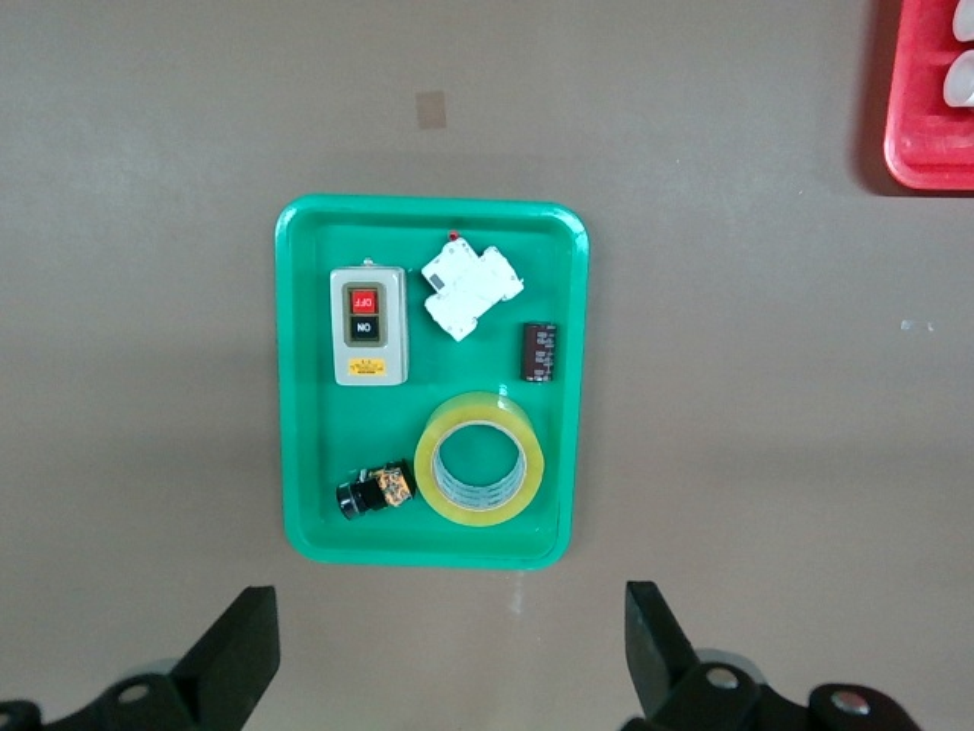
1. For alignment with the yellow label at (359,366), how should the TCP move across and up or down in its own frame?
left 9.9 centimetres and up 3.8 centimetres
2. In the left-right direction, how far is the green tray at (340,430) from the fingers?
left 13.2 centimetres
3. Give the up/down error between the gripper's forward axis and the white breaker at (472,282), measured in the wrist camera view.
up 10.7 centimetres
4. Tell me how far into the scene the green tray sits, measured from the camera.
55.0 centimetres
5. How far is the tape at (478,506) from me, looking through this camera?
51.9 centimetres
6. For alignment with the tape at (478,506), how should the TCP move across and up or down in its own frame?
left 0.2 centimetres and down 8.6 centimetres
